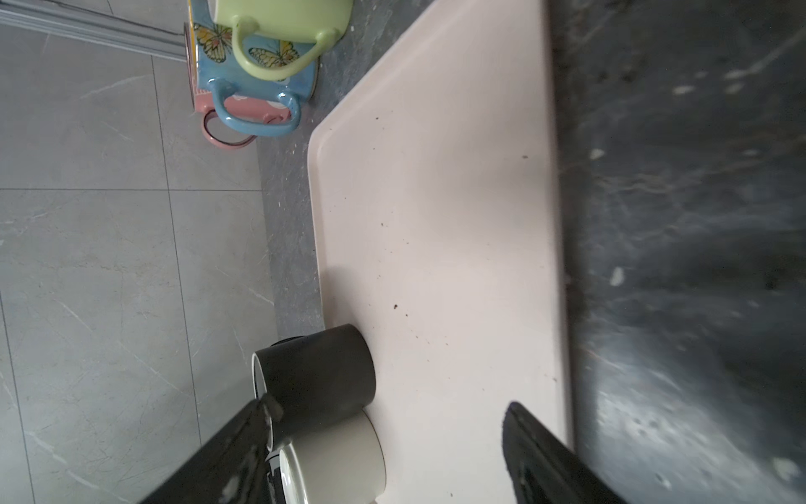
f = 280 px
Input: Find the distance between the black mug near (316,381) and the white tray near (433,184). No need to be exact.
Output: Approx. 184 mm.
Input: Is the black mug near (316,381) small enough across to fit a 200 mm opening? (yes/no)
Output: Yes.
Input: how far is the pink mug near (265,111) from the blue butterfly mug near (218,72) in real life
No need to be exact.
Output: Approx. 111 mm.
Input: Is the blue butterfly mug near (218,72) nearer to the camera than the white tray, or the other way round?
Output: The white tray.
